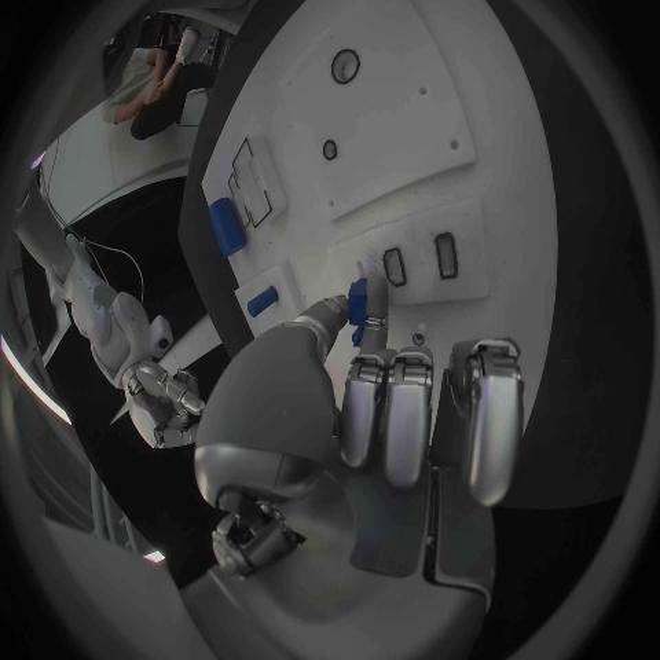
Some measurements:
<question>Compute the depth of pixel <249, 157> in camera coordinates. I need it in centimeters. Roughly is fine.</question>
<answer>14 cm.</answer>
<question>nearer the camera? pixel <283, 271> or pixel <202, 347></question>
<answer>Pixel <283, 271>.</answer>
<question>Of the two, pixel <189, 308> and pixel <359, 125>, which one is farther back?</question>
<answer>Pixel <189, 308>.</answer>
